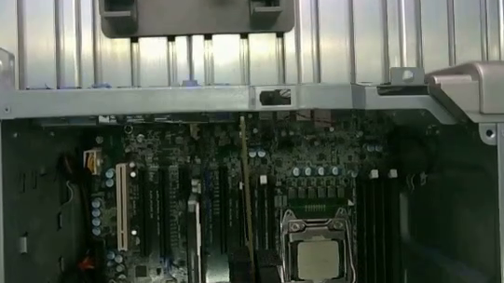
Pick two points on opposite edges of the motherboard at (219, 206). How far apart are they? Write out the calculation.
Real size ~ 27.2 cm
Edge pixels: (92, 214), (356, 198)
Apparent size = sqrt((356 - 92)**2 + (214 - 198)**2) = 264 px
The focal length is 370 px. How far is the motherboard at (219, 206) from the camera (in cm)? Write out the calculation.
Distance from the camera = focal length * real size / apparent size = 370 * 27.2 / 264 = 38.1 cm
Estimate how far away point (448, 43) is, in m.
0.42
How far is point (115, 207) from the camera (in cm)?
37.6
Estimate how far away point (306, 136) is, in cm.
38.9
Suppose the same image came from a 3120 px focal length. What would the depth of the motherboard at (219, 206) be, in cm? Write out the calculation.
Distance from the camera = focal length * real size / apparent size = 3120 * 27.2 / 264 = 321.5 cm
